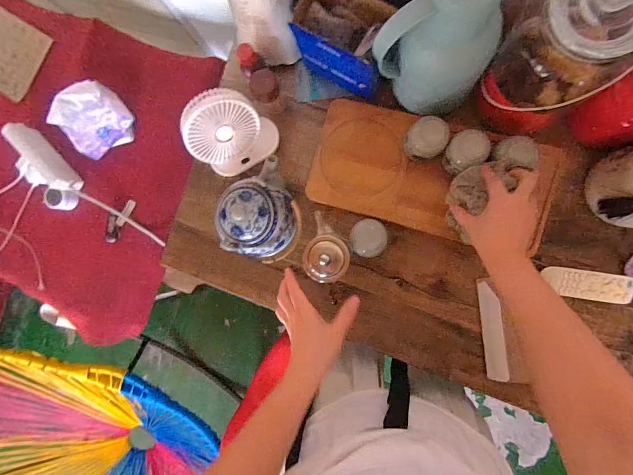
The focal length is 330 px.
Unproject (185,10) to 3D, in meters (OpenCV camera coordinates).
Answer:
(-0.337, -0.586, 0.853)

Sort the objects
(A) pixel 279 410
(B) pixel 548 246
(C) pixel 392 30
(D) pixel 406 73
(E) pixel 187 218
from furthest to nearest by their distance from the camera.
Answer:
1. (E) pixel 187 218
2. (B) pixel 548 246
3. (D) pixel 406 73
4. (C) pixel 392 30
5. (A) pixel 279 410

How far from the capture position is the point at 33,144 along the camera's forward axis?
78.4cm

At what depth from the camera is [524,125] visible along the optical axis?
52.6 cm

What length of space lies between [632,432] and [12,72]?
133.8 centimetres

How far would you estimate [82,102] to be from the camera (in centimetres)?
72.3

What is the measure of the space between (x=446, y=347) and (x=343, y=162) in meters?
0.383

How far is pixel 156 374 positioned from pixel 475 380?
4.518 feet

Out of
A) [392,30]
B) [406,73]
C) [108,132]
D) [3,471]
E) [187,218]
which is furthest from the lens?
[3,471]

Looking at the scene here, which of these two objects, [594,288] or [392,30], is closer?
[392,30]

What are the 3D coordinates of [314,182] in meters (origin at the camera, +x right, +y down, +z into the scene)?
(-0.004, -0.103, 0.618)

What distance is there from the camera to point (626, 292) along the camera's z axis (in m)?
0.537

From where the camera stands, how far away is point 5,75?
856mm

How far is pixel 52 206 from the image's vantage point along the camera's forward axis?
810 millimetres

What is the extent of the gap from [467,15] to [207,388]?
1611 millimetres

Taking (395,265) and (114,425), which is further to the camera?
(114,425)

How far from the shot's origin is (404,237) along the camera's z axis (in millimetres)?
603

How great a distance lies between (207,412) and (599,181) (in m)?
1.619

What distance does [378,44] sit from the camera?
450 mm

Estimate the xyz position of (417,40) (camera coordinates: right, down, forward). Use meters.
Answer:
(0.139, -0.271, 0.455)

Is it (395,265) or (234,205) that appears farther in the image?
(395,265)

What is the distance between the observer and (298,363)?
408 millimetres

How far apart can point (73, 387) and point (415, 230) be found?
3.699 ft
